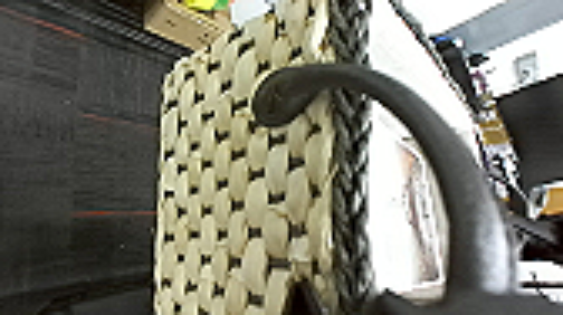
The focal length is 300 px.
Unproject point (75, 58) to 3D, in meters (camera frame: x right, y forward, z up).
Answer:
(-0.664, 0.980, 0.352)

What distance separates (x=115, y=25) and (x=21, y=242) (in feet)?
2.676

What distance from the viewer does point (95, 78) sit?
1013 millimetres

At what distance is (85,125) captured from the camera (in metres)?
0.953

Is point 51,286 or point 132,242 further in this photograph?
point 132,242

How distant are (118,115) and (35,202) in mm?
377

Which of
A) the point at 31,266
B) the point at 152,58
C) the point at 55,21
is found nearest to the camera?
the point at 31,266

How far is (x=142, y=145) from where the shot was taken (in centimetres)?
108.0

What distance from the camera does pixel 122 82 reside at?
1085 millimetres

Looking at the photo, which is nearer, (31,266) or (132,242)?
(31,266)

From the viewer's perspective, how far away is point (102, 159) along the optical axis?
3.164 feet

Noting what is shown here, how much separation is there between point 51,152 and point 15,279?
34.6cm

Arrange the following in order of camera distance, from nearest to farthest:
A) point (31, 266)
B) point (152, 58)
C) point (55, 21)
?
point (31, 266)
point (55, 21)
point (152, 58)

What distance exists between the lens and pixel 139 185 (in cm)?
103.4

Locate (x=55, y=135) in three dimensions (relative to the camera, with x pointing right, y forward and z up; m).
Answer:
(-0.657, 0.883, 0.089)

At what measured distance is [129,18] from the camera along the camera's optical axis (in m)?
1.293

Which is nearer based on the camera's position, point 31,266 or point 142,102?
point 31,266

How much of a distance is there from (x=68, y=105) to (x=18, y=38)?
0.728 feet

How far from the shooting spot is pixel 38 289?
76.6 cm

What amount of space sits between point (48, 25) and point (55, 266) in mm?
743

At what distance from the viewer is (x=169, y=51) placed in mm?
1282

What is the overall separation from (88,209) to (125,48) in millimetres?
619

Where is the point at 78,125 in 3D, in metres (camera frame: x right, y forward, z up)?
(-0.624, 0.938, 0.126)
